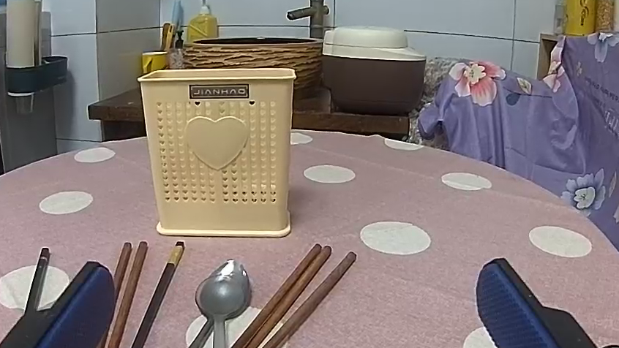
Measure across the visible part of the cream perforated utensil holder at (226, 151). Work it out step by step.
Actual span ≈ 13.0 cm
Edges: (150, 152), (289, 152)
Apparent span = 289 - 150 = 139 px
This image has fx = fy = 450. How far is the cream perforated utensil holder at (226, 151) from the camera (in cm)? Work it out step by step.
Distance = focal length * actual span / apparent span = 450 * 13.0 / 139 = 42.1 cm
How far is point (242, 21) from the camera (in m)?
1.438
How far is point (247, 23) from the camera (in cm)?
143.7
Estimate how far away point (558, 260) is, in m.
0.362
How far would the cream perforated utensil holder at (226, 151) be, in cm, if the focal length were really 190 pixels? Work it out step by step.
Distance = focal length * actual span / apparent span = 190 * 13.0 / 139 = 17.8 cm
